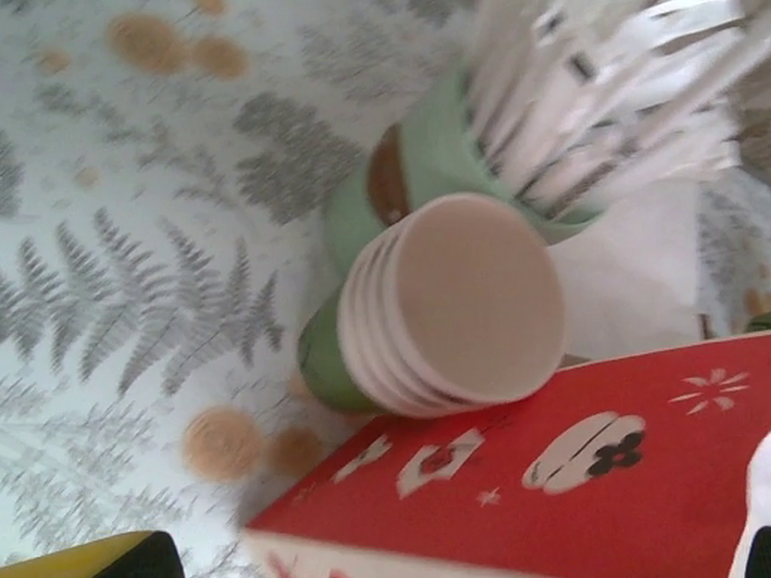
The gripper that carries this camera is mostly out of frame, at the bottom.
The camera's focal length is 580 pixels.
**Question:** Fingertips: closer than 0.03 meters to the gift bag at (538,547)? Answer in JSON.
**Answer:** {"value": false}

